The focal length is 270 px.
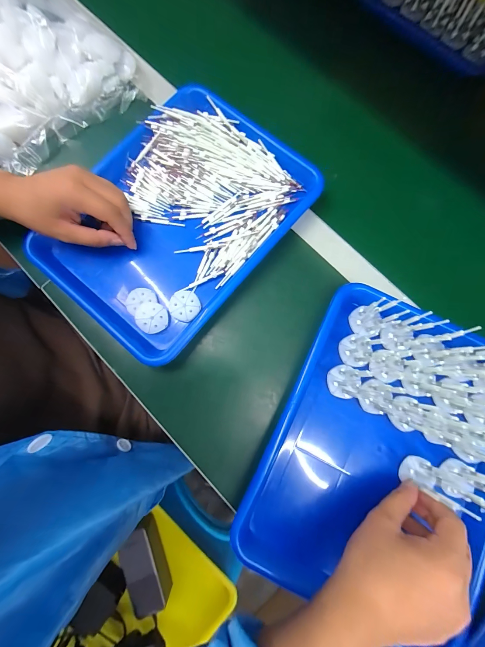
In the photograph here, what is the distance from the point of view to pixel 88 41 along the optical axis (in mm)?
375

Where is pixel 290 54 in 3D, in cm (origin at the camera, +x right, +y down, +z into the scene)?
(8.9, -49.9, 50.7)

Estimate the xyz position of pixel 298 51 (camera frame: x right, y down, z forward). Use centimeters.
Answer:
(10.1, -49.2, 49.4)

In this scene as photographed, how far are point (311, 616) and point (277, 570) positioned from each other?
0.064 metres

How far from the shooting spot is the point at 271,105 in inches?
25.90

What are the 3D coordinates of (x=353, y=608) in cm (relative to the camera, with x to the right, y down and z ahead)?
(8.8, 22.7, 21.8)

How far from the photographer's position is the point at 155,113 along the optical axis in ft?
1.179

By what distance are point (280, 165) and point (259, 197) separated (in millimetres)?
55

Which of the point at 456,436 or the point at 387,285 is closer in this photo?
the point at 456,436

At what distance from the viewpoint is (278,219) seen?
0.358 m

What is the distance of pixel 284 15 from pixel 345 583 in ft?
2.591

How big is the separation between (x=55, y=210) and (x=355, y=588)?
0.457 metres

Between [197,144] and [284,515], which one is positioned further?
[197,144]

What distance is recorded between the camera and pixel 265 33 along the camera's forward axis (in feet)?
1.588

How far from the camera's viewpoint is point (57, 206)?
29.4cm

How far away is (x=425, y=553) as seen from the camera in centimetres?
22.9

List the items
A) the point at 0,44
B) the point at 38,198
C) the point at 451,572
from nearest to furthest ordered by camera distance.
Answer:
the point at 451,572
the point at 38,198
the point at 0,44

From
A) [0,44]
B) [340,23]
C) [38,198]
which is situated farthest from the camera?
[340,23]

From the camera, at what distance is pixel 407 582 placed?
219mm

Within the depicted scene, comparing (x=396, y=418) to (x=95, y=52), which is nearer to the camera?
(x=396, y=418)

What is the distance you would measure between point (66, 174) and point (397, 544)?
19.20 inches

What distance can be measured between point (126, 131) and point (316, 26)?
0.388m

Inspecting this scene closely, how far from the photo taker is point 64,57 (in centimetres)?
35.1
